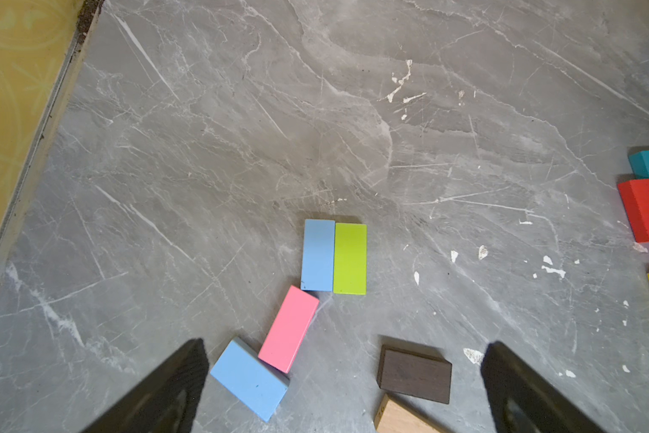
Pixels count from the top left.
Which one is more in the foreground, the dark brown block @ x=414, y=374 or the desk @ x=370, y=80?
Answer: the dark brown block
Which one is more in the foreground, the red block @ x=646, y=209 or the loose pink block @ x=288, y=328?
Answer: the loose pink block
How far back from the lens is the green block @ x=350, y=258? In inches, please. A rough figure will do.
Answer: 10 in
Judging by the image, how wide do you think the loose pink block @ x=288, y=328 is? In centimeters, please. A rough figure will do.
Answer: 3 cm
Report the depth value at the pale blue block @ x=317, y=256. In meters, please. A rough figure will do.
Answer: 0.26 m
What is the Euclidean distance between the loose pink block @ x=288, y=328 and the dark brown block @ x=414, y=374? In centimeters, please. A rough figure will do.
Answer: 11 cm
